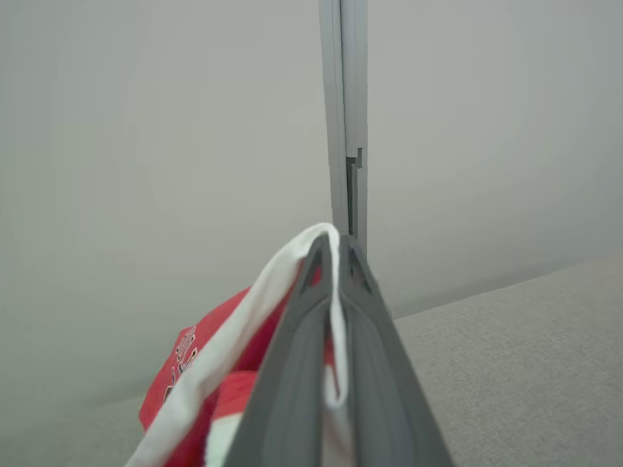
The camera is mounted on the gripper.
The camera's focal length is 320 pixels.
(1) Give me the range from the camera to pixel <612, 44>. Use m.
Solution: 0.492 m
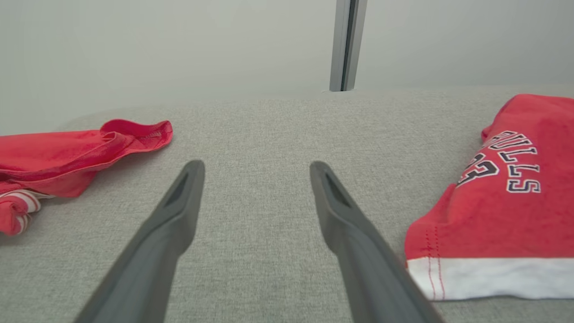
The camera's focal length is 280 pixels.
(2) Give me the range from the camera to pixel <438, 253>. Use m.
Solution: 0.166 m
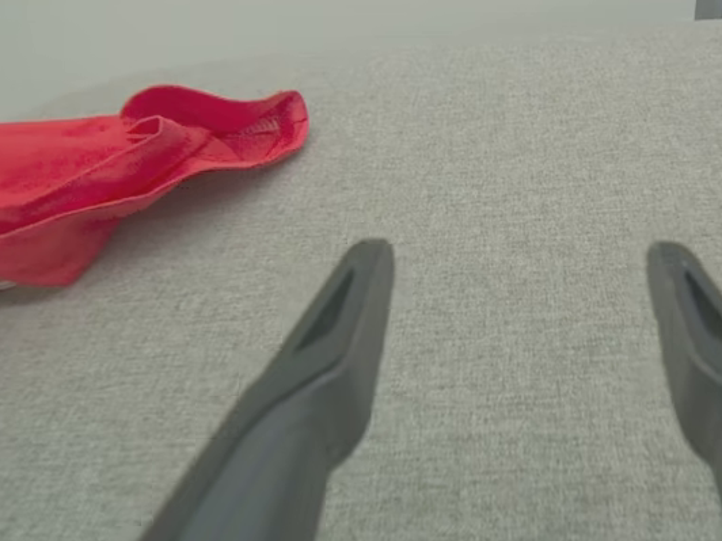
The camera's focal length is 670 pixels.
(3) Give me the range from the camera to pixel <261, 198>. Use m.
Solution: 0.280 m
